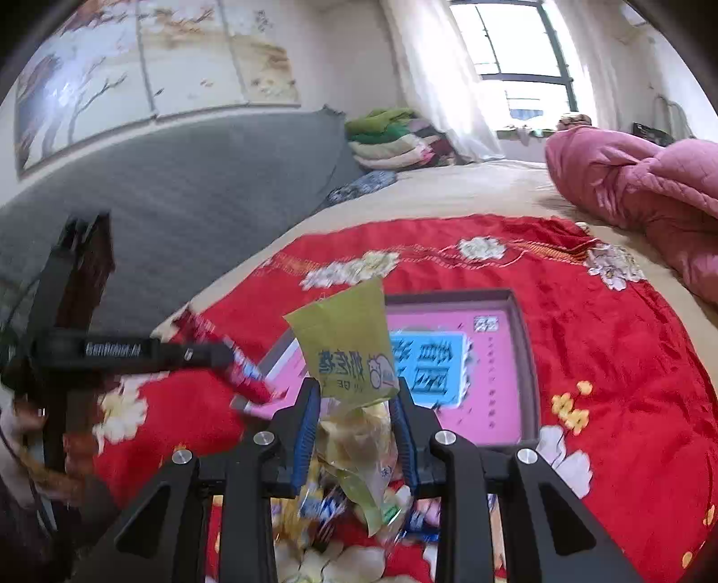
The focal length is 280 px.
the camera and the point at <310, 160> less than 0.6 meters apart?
No
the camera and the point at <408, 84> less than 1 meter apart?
No
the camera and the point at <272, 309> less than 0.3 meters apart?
No
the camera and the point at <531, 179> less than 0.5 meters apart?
No
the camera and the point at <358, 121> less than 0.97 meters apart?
No
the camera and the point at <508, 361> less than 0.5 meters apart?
Yes
